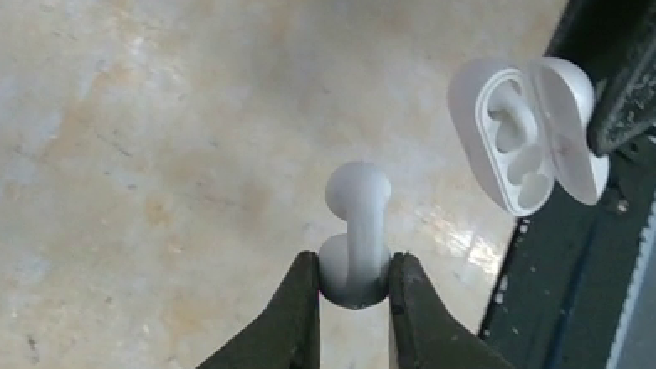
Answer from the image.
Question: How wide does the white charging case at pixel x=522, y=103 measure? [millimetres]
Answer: I'd estimate 40 millimetres.

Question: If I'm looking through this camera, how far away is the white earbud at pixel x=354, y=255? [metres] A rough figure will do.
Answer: Depth: 0.15 metres.

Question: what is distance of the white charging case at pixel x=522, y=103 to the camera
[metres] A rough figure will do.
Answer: Somewhere near 0.24 metres.

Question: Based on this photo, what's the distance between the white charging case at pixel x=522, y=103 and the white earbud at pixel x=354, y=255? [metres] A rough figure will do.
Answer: Around 0.11 metres.

